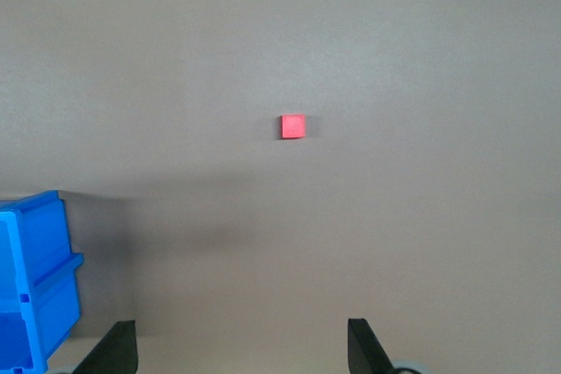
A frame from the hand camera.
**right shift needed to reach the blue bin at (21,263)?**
no

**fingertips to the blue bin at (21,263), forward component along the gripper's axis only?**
31.2 cm

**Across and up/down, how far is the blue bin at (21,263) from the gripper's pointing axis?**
31.6 cm left, 6.7 cm down

